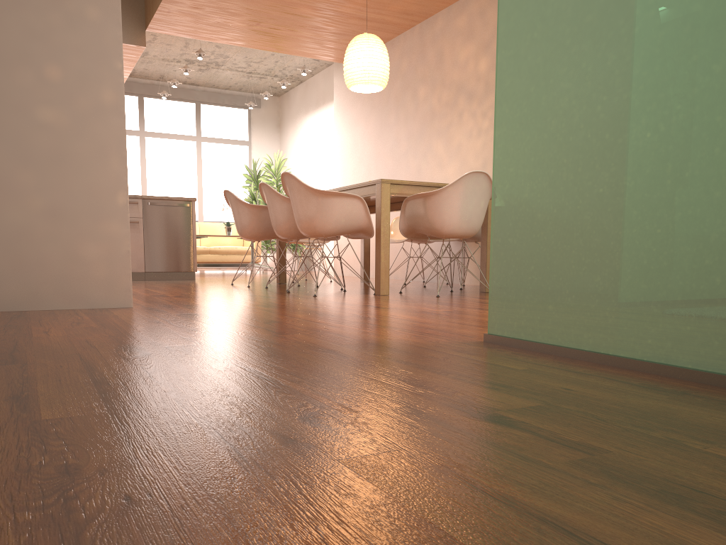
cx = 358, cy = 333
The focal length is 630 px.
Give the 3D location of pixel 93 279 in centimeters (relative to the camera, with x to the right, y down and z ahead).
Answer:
(-137, -28, 324)

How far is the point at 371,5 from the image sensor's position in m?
6.33

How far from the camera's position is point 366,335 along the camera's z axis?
223cm

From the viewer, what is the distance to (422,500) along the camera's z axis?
2.38ft

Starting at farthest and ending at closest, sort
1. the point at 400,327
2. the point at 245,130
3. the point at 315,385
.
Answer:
the point at 245,130
the point at 400,327
the point at 315,385

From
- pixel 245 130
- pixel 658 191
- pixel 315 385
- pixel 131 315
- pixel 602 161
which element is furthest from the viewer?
pixel 245 130

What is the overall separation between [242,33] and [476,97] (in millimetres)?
2939

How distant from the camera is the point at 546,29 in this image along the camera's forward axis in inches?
69.9

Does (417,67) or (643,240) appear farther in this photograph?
(417,67)

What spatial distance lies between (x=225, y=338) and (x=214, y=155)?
10.7 metres

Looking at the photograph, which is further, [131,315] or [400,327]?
[131,315]

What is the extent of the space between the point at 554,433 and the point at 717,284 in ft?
2.16

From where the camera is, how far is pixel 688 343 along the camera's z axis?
4.74 ft

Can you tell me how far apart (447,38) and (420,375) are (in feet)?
19.3

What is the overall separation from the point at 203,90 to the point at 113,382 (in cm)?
1157

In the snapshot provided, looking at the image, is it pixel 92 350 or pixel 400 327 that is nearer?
pixel 92 350

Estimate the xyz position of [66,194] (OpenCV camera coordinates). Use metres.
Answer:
(-1.46, -0.69, 3.13)

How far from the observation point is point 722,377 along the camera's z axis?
1367 mm

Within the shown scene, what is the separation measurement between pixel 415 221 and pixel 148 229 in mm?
3393

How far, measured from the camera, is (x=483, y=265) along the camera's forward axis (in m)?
4.89

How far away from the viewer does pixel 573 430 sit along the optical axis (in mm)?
1023

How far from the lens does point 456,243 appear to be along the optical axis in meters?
6.45

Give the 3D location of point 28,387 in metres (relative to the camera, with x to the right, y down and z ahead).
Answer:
(-0.70, 0.12, 1.32)
